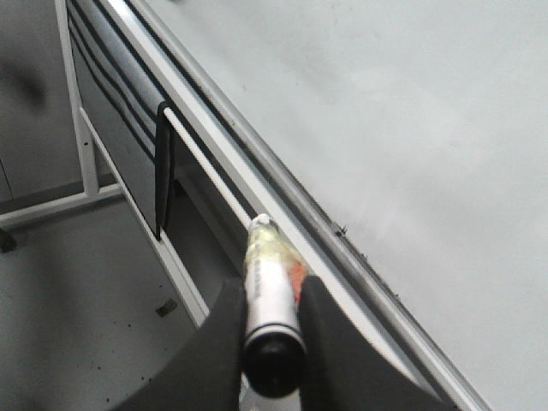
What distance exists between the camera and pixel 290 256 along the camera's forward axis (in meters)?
0.149

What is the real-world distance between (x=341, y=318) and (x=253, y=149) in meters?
0.289

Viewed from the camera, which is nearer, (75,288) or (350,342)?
(350,342)

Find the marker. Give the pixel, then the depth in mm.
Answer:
[270,291], 111 mm

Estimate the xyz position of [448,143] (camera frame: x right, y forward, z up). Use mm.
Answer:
(86, 212, 27)

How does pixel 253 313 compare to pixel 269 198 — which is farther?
pixel 269 198

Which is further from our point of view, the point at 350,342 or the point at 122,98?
the point at 122,98

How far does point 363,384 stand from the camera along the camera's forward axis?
67 millimetres

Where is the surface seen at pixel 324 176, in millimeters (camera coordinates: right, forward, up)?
(34, 303, 14)

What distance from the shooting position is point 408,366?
0.969 feet

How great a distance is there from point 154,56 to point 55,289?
83.6 cm

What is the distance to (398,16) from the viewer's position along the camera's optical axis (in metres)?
0.215

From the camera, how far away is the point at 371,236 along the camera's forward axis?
28.1cm

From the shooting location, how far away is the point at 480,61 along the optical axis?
18.8cm

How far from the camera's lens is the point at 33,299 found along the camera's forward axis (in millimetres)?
1062

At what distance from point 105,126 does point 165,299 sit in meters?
0.543

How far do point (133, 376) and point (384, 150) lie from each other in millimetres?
947

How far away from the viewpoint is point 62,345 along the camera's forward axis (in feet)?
3.272
